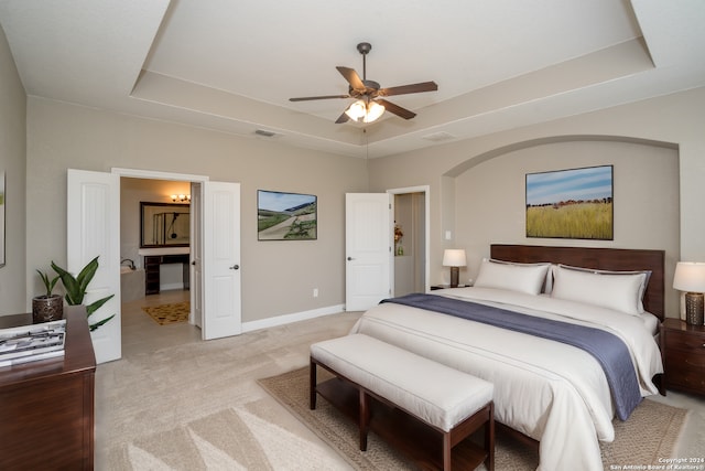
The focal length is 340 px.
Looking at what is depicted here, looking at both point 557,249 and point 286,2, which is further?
point 557,249

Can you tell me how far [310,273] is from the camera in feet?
17.6

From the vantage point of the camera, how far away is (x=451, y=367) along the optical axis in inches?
89.2

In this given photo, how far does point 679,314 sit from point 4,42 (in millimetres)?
5868

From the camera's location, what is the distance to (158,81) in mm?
3436

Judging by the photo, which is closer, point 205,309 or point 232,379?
point 232,379

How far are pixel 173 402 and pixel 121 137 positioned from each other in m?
2.81

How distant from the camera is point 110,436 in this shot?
2297 mm

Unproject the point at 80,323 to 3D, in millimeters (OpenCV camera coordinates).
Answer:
(-1650, 536, 2080)

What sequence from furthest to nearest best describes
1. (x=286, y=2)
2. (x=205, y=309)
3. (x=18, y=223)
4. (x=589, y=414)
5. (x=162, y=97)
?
(x=205, y=309) → (x=162, y=97) → (x=18, y=223) → (x=286, y=2) → (x=589, y=414)

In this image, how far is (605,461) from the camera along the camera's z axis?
79.3 inches

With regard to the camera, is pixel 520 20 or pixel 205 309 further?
pixel 205 309

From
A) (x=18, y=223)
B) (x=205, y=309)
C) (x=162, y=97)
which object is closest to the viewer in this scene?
(x=18, y=223)

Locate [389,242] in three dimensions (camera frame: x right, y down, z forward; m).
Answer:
(0.61, 0.11, 5.70)

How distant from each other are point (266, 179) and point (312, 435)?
3442 millimetres

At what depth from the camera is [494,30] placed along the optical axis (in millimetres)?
2689

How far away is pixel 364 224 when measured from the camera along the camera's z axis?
5.61 m

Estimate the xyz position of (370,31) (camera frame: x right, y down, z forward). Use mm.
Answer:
(144, -1613, 2709)

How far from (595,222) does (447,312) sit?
7.23 ft

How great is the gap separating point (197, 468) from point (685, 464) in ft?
9.31

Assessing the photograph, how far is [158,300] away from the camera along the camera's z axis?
21.5 feet

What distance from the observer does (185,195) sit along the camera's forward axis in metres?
8.06

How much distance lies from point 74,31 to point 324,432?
10.2ft
